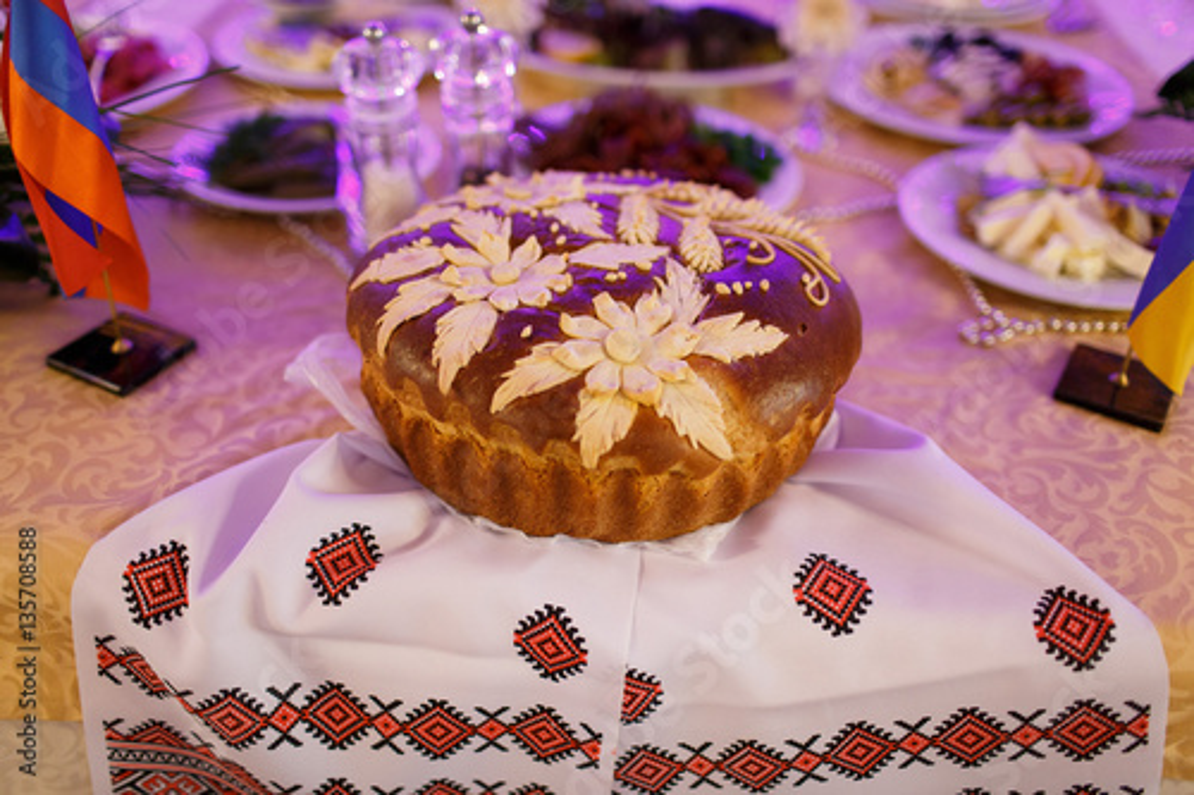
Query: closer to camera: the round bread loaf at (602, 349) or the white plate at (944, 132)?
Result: Should be the round bread loaf.
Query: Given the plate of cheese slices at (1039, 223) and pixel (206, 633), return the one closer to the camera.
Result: It looks like pixel (206, 633) is nearer.
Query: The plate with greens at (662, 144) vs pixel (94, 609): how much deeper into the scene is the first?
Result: Something like 10.6 inches.
